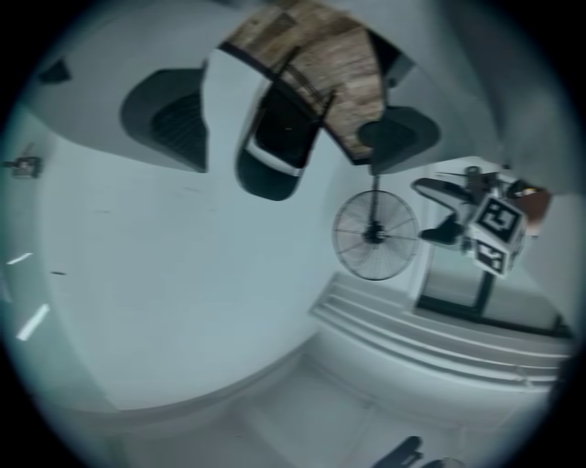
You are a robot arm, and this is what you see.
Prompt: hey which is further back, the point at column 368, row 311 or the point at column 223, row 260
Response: the point at column 368, row 311

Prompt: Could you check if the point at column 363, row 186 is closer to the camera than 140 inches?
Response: yes

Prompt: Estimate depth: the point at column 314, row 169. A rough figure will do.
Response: 44 inches

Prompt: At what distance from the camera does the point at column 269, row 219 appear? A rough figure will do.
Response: 35 inches

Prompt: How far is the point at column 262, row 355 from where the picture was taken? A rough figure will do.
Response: 41 inches

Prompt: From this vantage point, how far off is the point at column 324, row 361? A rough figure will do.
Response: 65 inches

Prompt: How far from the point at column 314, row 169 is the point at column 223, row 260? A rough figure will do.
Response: 39 inches

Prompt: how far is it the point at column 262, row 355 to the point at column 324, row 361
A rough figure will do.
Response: 50 inches

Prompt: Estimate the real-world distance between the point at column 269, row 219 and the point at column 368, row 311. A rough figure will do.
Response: 63 inches

